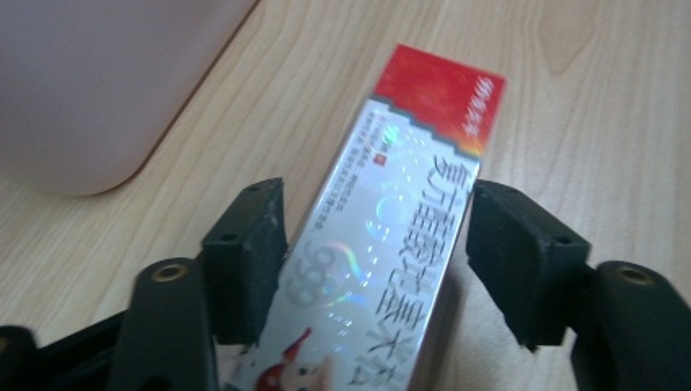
Query: Not the pixel distance, the real one: how far is pixel (x=295, y=25) from pixel (x=144, y=139) (cm)? Digits only.
Result: 8.2
Query: Work out how far pixel (x=106, y=44) is from pixel (x=455, y=41). Measure in cm. Digits only.
Result: 13.0
Query: Give a pixel on the carton, and its distance along the optical axis in cm.
Result: (x=391, y=237), 9.5 centimetres
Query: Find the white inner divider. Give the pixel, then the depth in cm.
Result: White inner divider not found
